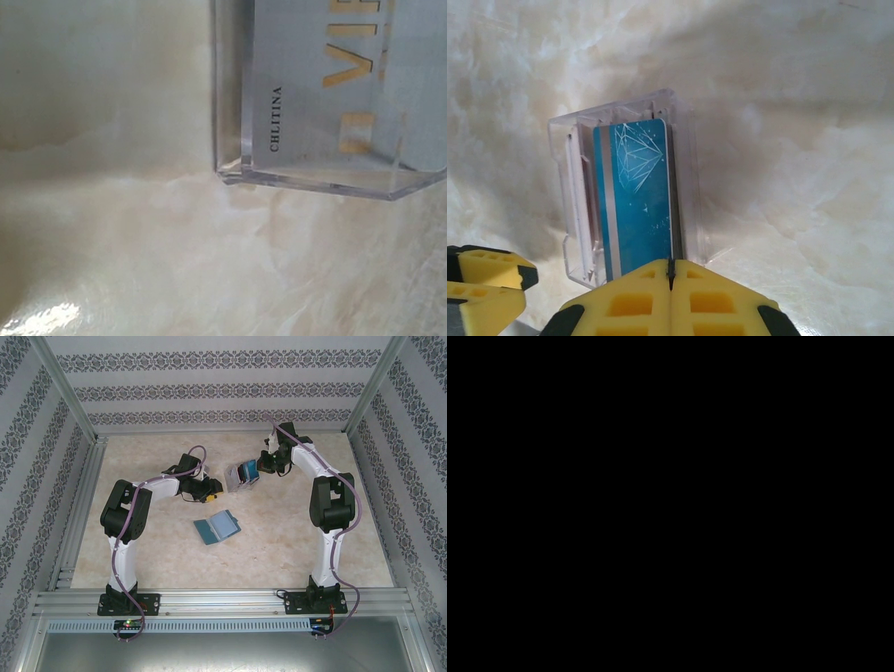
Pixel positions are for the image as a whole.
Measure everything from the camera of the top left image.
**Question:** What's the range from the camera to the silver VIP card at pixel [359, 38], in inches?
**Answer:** 4.5 in

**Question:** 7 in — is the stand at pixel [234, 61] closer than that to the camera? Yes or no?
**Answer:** yes

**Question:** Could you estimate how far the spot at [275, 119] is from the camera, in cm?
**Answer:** 12.4 cm

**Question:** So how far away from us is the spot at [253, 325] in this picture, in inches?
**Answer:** 6.7 in

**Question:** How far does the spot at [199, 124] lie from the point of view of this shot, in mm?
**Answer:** 123 mm

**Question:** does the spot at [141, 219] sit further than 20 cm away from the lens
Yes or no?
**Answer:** no

